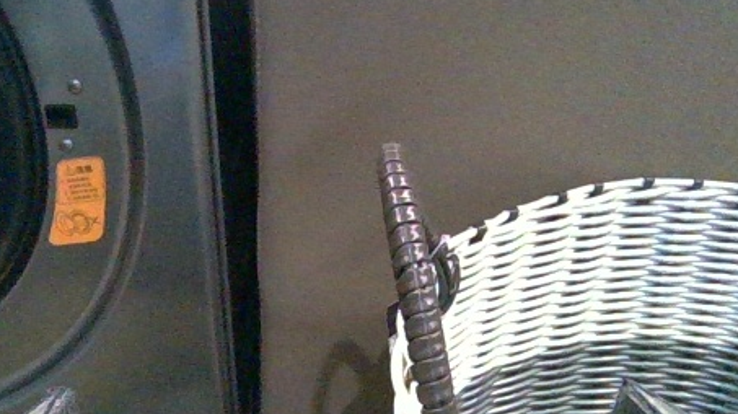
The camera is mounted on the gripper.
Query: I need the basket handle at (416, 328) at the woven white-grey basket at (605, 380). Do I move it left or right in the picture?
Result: right
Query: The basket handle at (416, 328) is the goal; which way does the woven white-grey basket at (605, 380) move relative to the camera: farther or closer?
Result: closer
